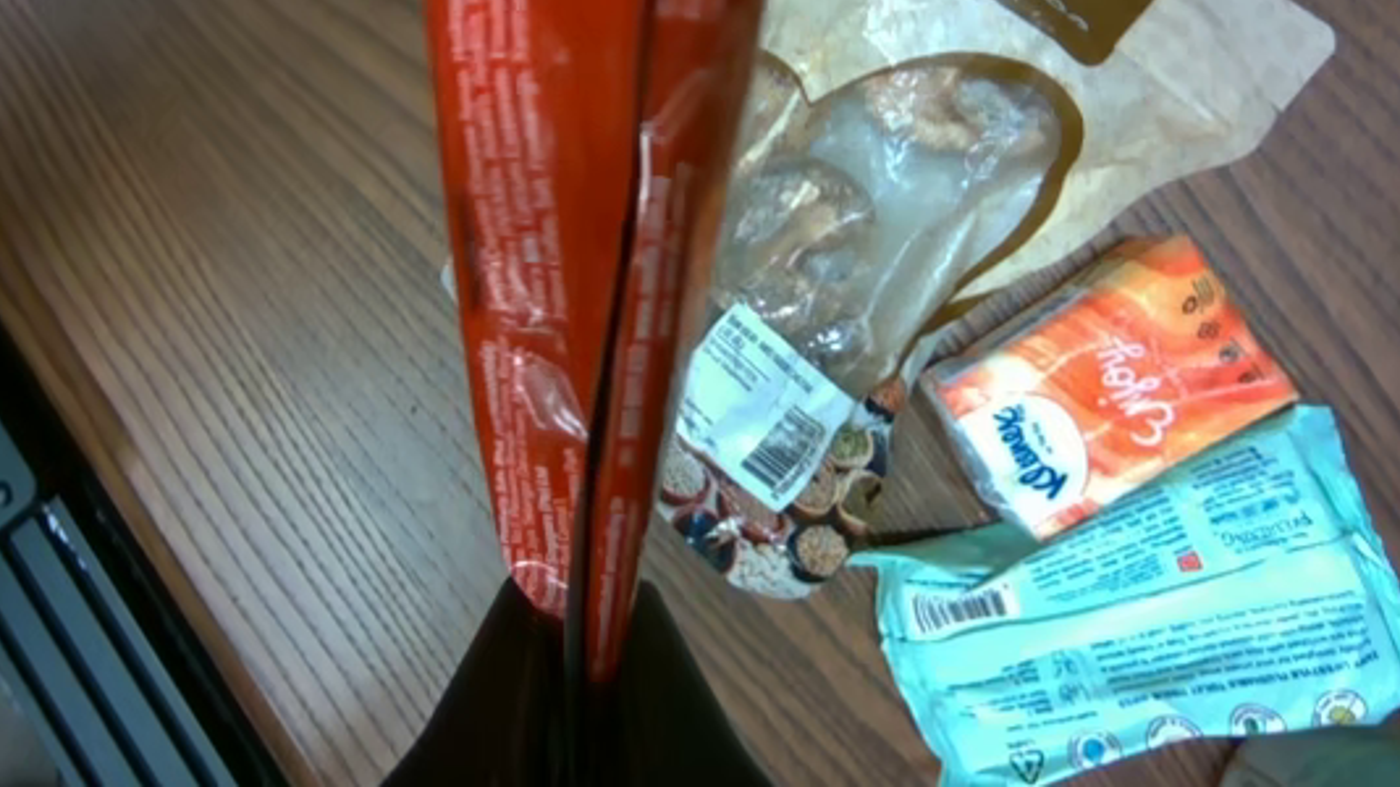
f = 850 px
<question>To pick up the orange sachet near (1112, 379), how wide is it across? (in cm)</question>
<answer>about 5.1 cm</answer>
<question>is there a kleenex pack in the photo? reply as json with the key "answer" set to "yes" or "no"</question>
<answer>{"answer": "yes"}</answer>
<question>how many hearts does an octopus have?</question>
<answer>three hearts</answer>
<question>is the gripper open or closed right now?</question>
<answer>closed, on a red packet</answer>
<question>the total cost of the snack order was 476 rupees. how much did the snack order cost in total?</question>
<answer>476 rupees</answer>
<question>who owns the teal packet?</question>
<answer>i can't tell who owns it from a photo.</answer>
